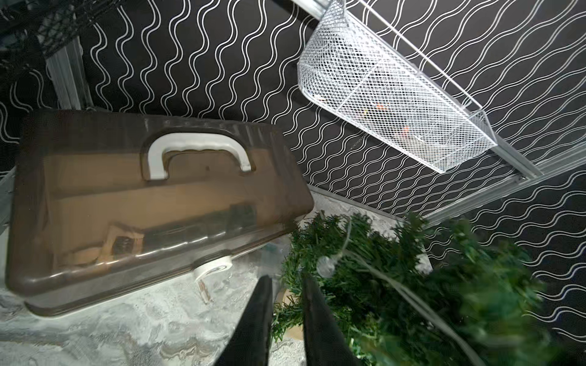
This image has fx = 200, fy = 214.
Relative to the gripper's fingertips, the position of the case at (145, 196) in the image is higher.
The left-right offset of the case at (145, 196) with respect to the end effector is 14.8 cm to the left.
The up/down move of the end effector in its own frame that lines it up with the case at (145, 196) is 2.7 cm down.
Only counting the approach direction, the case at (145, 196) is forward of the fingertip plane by 11.6 cm.
